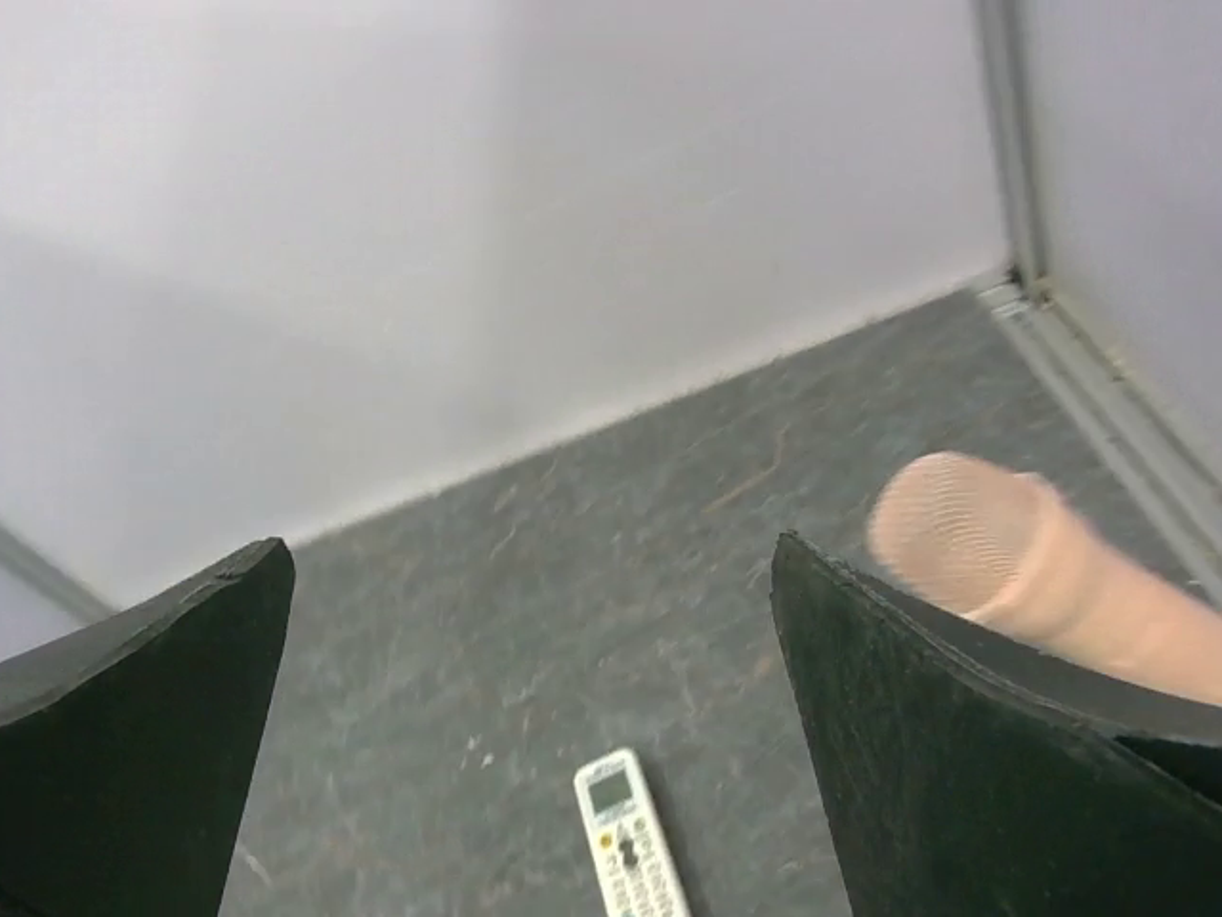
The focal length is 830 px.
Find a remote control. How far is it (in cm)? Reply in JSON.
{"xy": [638, 879], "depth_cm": 51.2}
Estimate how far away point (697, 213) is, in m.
0.757
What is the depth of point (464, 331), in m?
0.844
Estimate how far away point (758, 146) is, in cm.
71.6
